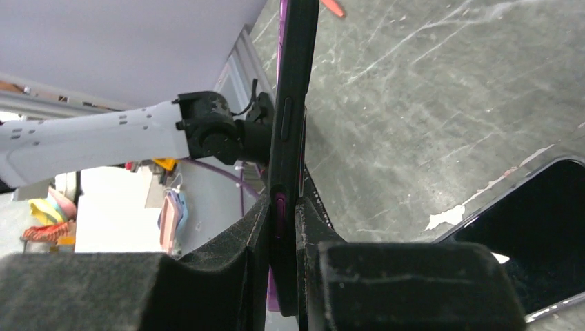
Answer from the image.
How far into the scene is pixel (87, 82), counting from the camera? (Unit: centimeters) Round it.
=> I'd estimate 61 cm.
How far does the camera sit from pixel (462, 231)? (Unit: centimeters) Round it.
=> The camera is 24 cm from pixel (462, 231).
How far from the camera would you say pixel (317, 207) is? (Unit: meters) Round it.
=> Pixel (317, 207) sits about 0.39 m away.
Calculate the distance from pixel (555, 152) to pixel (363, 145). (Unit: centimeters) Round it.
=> It's about 17 cm.
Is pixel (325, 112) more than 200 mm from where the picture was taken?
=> yep
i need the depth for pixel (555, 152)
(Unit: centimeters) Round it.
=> Maybe 21 cm.
